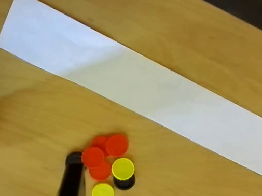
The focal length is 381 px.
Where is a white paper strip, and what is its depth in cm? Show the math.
Location: (145, 90)
Opposite edges: (184, 137), (209, 90)
Apparent size = √((209 - 184)² + (137 - 90)²) = 53 px
Real size ≈ 7.2 cm
Depth = focal length × real size / apparent size = 381 × 7.2 / 53 = 51.8 cm
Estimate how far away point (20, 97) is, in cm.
49.9
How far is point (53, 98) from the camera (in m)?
0.504
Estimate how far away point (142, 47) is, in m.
0.492
